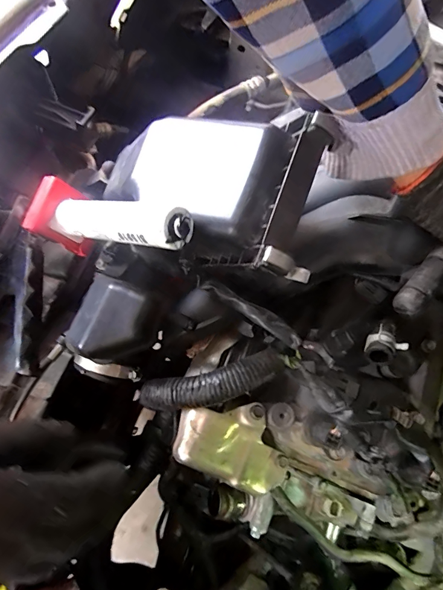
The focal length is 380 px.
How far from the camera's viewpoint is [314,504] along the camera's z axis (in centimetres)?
43.8

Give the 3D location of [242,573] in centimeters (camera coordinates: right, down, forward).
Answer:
(3.1, 40.3, 54.5)

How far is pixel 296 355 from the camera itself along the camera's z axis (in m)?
0.32

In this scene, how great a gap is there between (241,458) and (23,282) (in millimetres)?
260

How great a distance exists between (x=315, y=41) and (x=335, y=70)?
0.02 meters

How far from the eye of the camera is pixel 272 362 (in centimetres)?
32.1

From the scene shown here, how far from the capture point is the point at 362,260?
0.34m

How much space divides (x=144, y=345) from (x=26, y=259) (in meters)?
0.15

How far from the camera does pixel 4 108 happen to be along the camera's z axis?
16.89 inches

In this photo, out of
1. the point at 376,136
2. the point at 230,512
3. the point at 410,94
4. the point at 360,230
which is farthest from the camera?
the point at 230,512

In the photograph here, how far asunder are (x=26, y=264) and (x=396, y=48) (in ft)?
1.12

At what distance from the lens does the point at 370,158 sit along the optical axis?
0.954 ft

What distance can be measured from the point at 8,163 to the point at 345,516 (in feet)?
1.87

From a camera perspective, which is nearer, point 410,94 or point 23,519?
point 23,519

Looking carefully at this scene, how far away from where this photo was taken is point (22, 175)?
47.2 cm

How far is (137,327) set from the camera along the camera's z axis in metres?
0.30

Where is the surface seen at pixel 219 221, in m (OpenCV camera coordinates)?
(-0.002, -0.054, 0.275)

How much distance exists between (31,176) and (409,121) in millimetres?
437

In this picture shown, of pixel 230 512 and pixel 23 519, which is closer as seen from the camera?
pixel 23 519

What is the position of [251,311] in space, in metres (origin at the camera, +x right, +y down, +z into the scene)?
(0.026, 0.014, 0.322)

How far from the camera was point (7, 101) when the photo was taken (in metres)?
0.43

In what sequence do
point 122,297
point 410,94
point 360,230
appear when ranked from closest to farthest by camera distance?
1. point 410,94
2. point 122,297
3. point 360,230
